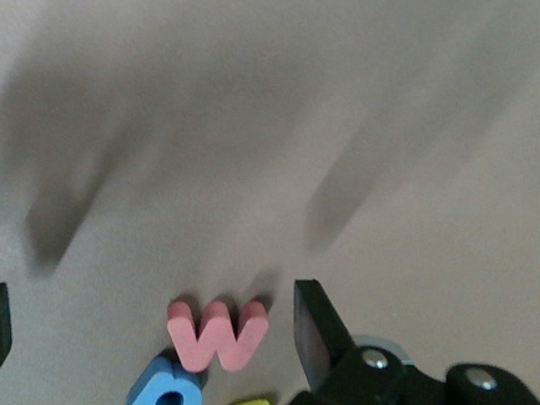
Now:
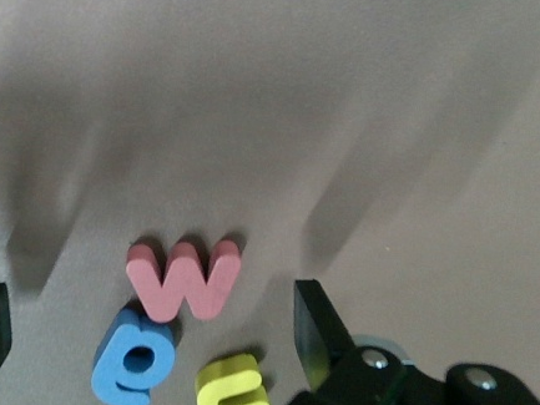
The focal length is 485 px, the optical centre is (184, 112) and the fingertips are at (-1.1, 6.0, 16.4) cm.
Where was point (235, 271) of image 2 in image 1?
[262, 331]
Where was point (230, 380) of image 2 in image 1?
out of view
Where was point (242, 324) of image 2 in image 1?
[262, 374]
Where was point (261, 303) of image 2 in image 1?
[281, 359]
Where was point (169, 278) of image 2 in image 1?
[204, 335]
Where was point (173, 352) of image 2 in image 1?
[200, 397]
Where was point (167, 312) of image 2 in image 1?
[199, 363]
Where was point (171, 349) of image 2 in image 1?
[198, 394]
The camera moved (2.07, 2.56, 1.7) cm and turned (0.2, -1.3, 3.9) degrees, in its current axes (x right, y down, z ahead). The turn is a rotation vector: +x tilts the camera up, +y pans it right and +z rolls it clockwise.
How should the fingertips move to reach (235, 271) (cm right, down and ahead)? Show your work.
In image 1: (262, 331)
Lens distortion: small
Corrected for the turn = (262, 331) rotated by (-0.2, 1.3, -3.9) degrees = (288, 328)
Parallax in y = 328 - 271 = 57 px
Pixels from centre = 328 - 112 = 216 px
Depth = (focal length * move down - pixels from centre * move ahead) / parallax = (485 * 2.56 - 216 * 1.7) / 57 = (1241.6 - 367.2) / 57 = 874.4 / 57 = 15.3 cm
Right of the camera = (x - centre x) * depth / focal length = (235 - 184) * 15.3 / 485 = 1.6 cm
Down from the camera = (y - centre y) * depth / focal length = (271 - 112) * 15.3 / 485 = 5.0 cm
Offset = (right, down, depth) - fingertips = (1.6, 5.0, 15.3) - (-1.1, 6.0, 16.4) = (2.7, -1.0, -1.1) cm
Is that point where the fingertips would close? maybe
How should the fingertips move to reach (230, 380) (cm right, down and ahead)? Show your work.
In image 1: out of view, so can't triangulate
Depth ~ 16.3 cm
Right of the camera = (x - centre x) * depth / focal length = (230 - 184) * 16.3 / 485 = 1.5 cm
Down from the camera = (y - centre y) * depth / focal length = (380 - 112) * 16.3 / 485 = 9.0 cm
Offset = (right, down, depth) - fingertips = (1.5, 9.0, 16.3) - (-1.1, 6.0, 16.4) = (2.6, 3.0, -0.1) cm
Is that point where the fingertips would close? no
